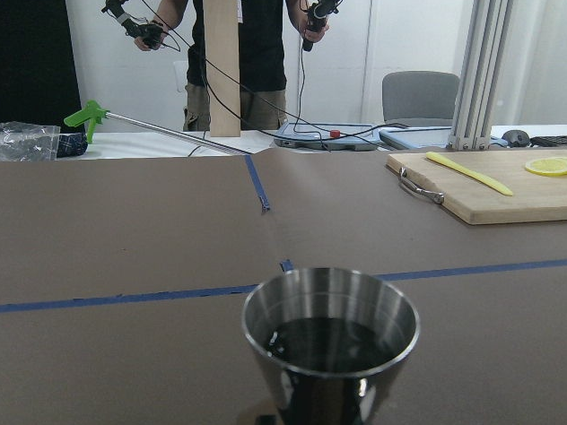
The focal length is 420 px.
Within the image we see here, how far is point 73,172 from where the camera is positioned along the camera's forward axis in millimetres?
608

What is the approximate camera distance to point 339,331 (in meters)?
0.20

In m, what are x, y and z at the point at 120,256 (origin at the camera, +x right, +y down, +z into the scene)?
(-0.149, 0.041, 0.382)

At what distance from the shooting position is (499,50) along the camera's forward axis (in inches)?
26.47

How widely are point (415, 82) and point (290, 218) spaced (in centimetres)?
201.4

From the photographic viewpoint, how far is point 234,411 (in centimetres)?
22.7

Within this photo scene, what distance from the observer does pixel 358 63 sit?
2556mm

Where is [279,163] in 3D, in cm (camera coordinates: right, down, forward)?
(-0.6, -7.7, 65.6)

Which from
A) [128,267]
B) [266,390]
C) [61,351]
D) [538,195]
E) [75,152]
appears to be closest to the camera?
[266,390]

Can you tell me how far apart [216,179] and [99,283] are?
0.900 ft

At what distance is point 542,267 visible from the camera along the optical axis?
0.37 meters

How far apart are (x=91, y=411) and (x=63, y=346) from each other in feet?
0.21

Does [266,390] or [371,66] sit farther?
[371,66]

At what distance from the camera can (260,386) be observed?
24.2 centimetres

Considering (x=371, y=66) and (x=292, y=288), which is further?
(x=371, y=66)

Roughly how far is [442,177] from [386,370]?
434mm

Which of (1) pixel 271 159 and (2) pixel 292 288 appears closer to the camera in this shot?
(2) pixel 292 288

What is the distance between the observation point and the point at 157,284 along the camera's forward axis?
0.34 meters

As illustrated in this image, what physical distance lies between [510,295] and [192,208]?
0.34m

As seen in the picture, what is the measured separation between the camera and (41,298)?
0.32 metres

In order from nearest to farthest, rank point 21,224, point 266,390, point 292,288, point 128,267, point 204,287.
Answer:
point 292,288
point 266,390
point 204,287
point 128,267
point 21,224

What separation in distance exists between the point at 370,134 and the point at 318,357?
1067mm

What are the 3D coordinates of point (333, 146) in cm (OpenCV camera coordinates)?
(13.5, -17.9, 113.4)
